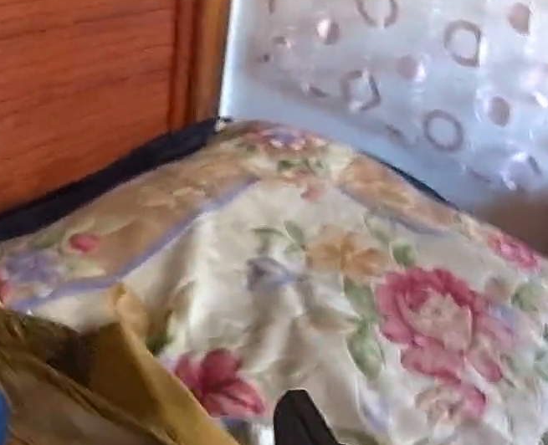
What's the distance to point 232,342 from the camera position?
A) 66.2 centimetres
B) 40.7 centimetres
A) 66.2 centimetres
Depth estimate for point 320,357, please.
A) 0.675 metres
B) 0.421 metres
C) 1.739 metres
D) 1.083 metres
A) 0.675 metres
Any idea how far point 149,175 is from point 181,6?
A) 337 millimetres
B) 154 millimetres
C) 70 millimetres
A) 337 millimetres
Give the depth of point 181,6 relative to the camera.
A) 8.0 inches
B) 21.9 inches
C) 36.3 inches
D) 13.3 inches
C) 36.3 inches
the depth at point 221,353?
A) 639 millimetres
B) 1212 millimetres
A) 639 millimetres
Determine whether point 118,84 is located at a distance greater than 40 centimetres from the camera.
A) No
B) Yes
B) Yes
